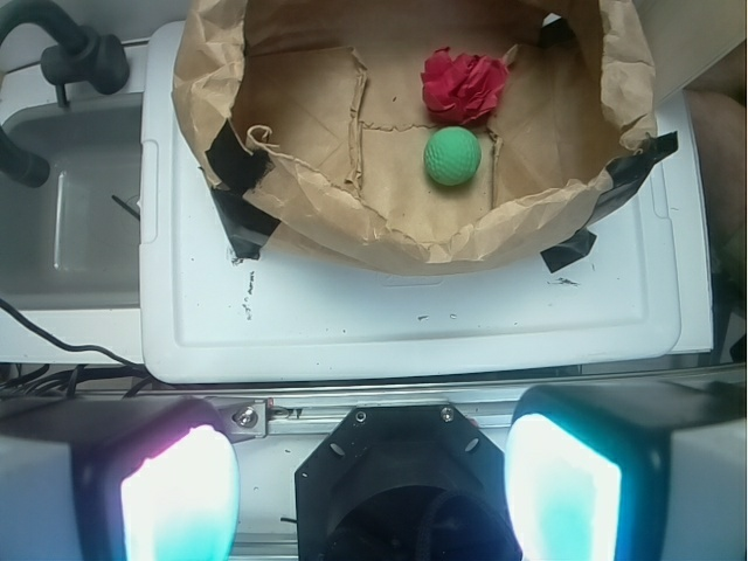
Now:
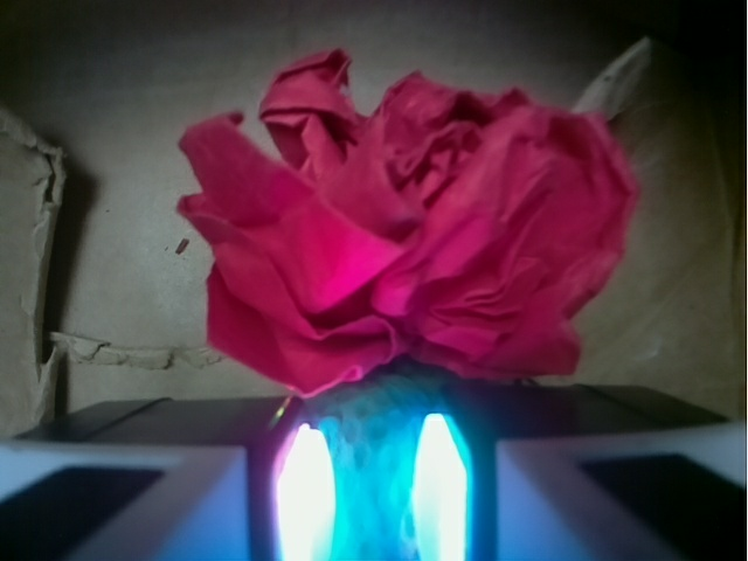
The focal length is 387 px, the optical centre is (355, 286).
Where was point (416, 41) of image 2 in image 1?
[462, 44]
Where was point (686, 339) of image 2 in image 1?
[539, 126]
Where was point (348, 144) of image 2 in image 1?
[451, 65]
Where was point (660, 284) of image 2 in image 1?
[530, 111]
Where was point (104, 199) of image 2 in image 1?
[372, 83]
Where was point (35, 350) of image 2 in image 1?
[354, 121]
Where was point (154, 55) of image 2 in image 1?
[386, 44]
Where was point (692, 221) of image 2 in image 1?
[540, 94]
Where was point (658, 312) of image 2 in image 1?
[530, 118]
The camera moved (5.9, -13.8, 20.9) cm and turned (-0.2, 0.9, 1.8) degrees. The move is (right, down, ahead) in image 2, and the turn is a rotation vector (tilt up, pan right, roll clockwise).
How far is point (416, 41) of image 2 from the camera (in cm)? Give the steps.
In image 1: (462, 44)
Lens distortion: too large to triangulate
Depth ~ 8.2 cm
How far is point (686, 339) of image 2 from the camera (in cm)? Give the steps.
In image 1: (539, 126)
Lens distortion: too large to triangulate
Depth ~ 7.7 cm
